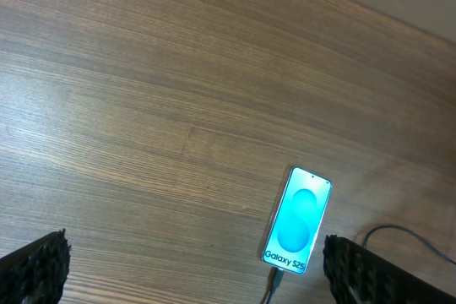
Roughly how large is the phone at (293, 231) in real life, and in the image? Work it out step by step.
Physical size ≈ 14.4 cm
Opposite edges: (281, 267), (313, 174)
Size in pixels = √((313 − 281)² + (267 − 174)²) = 98 px
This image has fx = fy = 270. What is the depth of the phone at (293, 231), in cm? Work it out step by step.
Distance = focal length × physical size / size in pixels = 270 × 14.4 / 98 = 39.7 cm
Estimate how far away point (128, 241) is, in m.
0.358
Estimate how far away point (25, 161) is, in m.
0.341
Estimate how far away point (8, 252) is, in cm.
32.9
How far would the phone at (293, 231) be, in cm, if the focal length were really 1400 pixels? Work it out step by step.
Distance = focal length × physical size / size in pixels = 1400 × 14.4 / 98 = 205.7 cm
